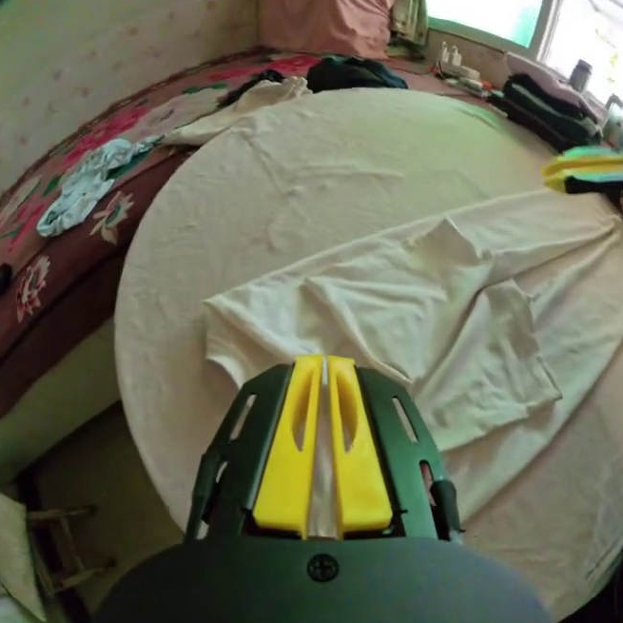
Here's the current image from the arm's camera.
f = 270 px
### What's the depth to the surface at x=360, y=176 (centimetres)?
It's roughly 33.5 centimetres from the lens.

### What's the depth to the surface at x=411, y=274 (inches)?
The depth is 10.0 inches.

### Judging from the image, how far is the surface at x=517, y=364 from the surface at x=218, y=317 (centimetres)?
Looks like 27.7 centimetres.

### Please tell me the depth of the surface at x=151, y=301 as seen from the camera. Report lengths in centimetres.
Its depth is about 26.4 centimetres.

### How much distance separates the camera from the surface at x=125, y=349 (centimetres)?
The camera is 23.9 centimetres from the surface at x=125, y=349.

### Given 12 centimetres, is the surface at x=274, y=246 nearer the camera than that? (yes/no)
no

